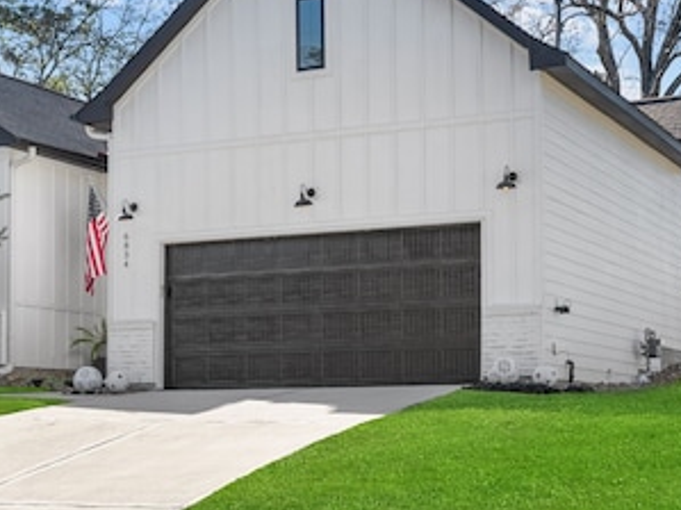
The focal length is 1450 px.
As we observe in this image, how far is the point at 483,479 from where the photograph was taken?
10602 millimetres

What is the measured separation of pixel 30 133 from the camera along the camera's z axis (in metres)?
22.3

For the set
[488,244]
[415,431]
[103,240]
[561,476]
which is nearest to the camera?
[561,476]

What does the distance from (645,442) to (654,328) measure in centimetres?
1064

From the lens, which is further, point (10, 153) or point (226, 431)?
point (10, 153)

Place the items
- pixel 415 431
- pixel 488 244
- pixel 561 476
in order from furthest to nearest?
pixel 488 244
pixel 415 431
pixel 561 476

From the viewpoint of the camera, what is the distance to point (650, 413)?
13.8 metres

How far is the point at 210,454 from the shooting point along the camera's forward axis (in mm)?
12964

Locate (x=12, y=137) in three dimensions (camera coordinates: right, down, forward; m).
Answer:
(-4.90, -1.75, 21.58)

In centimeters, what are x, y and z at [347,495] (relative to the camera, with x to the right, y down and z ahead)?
(5, 173, 1046)

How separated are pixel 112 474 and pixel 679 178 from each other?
1420 cm

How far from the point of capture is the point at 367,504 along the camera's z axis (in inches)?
399

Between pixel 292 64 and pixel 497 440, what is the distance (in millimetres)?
8012

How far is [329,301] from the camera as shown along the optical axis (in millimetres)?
18479

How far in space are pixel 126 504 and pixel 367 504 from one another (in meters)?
2.10

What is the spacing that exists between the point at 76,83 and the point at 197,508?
34.6 metres

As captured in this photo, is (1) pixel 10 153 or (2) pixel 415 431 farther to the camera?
(1) pixel 10 153

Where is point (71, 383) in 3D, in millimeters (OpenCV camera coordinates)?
(-3826, 1832, 20622)

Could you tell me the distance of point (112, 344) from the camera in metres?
19.8

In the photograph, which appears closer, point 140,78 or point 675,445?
point 675,445

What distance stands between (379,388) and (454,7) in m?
4.77

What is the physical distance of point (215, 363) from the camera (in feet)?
63.1

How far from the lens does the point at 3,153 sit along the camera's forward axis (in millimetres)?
21909
